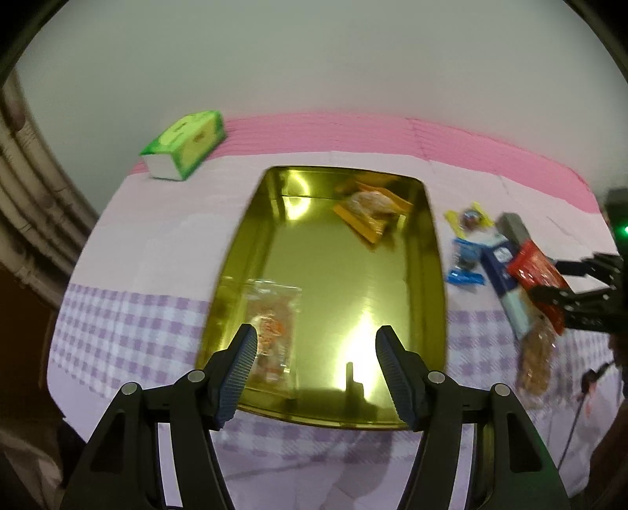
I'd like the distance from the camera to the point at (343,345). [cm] Somewhere near 19.7 centimeters.
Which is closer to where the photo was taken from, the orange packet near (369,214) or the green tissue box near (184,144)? The orange packet is closer to the camera.
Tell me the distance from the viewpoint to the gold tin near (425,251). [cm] 21.6 centimeters from the camera.
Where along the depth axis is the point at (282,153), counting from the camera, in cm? Estimated at 34.3 centimeters.
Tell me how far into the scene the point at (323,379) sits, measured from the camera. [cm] I'd estimate 18.3 centimeters.
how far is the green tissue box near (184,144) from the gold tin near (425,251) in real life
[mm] Straight line: 360 millimeters.
